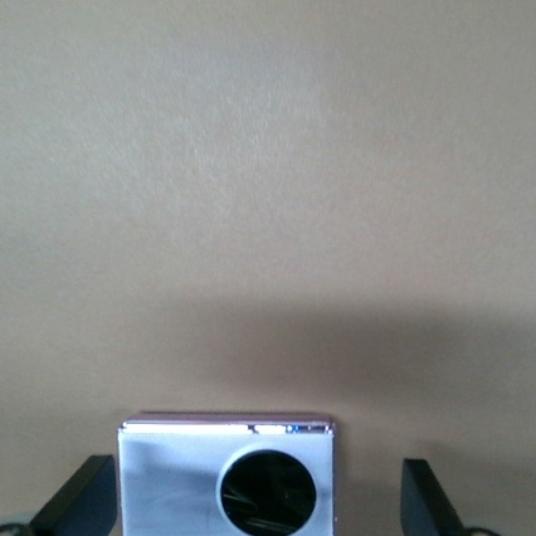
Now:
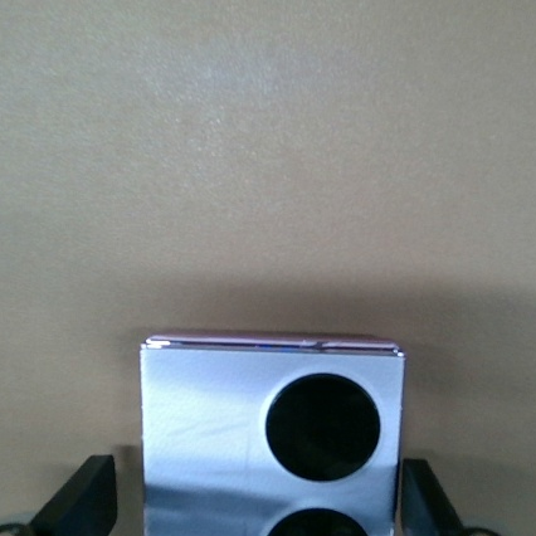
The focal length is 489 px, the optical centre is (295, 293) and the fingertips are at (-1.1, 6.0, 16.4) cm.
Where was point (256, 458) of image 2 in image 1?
[214, 521]
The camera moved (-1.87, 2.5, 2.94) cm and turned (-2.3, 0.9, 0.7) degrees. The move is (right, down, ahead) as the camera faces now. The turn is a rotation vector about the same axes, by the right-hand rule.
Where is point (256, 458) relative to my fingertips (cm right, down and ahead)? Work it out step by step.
Match in image 1: (214, 521)
Lens distortion: small
With the camera's turn undone = (214, 521) rotated by (2.3, -0.9, -0.7) degrees = (210, 499)
Disparity in x = 210 - 256 = -46 px
Pixels from centre = 210 - 295 = -85 px
Depth = (focal length × move right - pixels from centre × move ahead) / disparity = (489 × (-1.87) - (-85) × 2.94) / (-46) = (-914.43 - (-249.9)) / (-46) = -664.53 / (-46) = 14.4 cm
Right of the camera = (x - centre x) × depth / focal length = (256 - 295) × 14.4 / 489 = -1.1 cm
Down from the camera = (y - centre y) × depth / focal length = (458 - 293) × 14.4 / 489 = 4.9 cm
From the fingertips = (right, down, depth) - fingertips = (-1.1, 4.9, 14.4) - (-1.1, 6.0, 16.4) = (0.0, -1.1, -2.0) cm
Between the fingers? maybe
